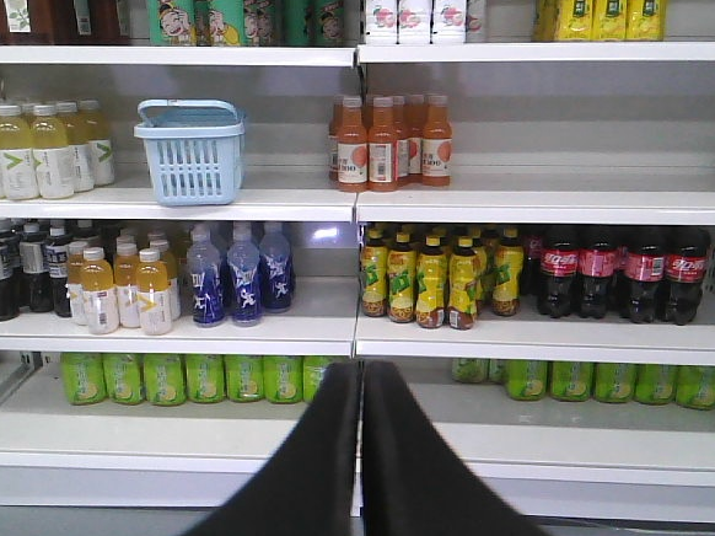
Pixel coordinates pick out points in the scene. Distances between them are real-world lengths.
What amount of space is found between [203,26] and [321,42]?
271 mm

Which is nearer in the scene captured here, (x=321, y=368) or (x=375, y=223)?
(x=375, y=223)

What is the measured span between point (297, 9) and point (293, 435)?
138.8 cm

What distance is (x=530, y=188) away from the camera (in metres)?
1.316

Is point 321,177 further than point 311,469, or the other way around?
point 321,177

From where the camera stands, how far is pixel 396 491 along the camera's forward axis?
7.5 cm

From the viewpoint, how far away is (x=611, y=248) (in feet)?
4.359

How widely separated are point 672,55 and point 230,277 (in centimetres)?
99.1

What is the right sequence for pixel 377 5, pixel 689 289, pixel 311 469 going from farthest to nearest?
1. pixel 689 289
2. pixel 377 5
3. pixel 311 469

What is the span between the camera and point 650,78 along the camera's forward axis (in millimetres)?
1393

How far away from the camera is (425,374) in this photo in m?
1.636

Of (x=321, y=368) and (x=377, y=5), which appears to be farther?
(x=321, y=368)

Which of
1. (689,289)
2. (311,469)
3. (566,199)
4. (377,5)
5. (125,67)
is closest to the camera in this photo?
(311,469)

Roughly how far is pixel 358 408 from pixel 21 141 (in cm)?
130.7

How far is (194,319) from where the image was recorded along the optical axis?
53.65 inches

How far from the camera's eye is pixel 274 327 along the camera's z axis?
1359 mm

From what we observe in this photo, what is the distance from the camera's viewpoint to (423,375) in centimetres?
163.0

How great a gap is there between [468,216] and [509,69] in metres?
0.447

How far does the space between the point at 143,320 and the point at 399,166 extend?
645mm

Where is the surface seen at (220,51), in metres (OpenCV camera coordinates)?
(-0.247, -0.391, 1.093)

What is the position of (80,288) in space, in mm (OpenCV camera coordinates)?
(-597, 44, 1325)

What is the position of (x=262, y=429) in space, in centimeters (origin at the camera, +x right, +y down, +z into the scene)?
(-22.2, 37.6, 142.7)

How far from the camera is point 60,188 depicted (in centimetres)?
122.9
